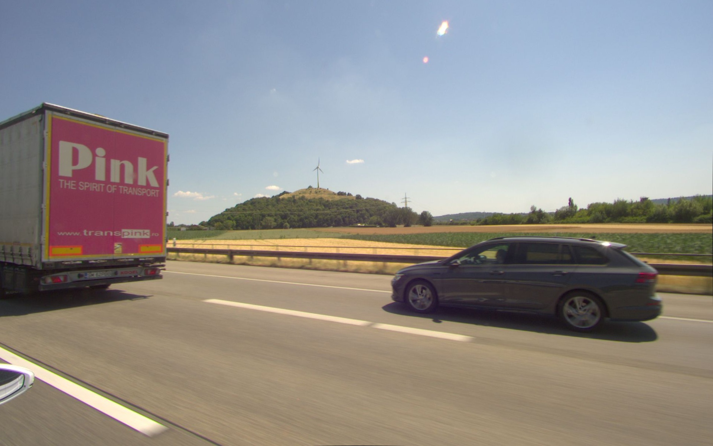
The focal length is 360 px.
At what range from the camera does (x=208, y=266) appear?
700 inches

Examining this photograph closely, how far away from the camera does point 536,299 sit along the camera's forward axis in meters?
6.01

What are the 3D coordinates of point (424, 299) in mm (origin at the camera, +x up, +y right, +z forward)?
(-1599, 1622, 8776)

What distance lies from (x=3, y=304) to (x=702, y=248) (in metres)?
33.8

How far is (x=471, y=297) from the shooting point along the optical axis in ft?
21.5

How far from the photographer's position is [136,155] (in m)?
7.87

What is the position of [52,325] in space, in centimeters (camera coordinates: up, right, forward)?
(-154, -512, 614)

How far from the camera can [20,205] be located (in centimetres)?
788

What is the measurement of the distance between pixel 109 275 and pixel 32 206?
2155 millimetres

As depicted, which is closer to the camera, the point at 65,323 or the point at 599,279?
the point at 599,279

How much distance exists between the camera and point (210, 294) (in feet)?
30.6

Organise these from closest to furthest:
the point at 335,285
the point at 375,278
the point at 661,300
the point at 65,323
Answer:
the point at 661,300 → the point at 65,323 → the point at 335,285 → the point at 375,278

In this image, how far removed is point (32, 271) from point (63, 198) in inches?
84.0

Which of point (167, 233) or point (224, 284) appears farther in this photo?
point (224, 284)

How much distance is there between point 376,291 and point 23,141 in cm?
869

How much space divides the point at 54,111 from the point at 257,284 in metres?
6.37

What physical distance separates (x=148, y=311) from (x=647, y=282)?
28.3ft

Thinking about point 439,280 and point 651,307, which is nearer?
point 651,307

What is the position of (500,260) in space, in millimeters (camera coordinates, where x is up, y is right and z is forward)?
(-523, 2556, 6479)

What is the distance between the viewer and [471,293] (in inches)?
257

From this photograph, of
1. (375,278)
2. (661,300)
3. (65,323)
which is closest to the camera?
(661,300)

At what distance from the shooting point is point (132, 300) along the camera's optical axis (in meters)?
8.37

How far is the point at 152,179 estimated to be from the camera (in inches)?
321
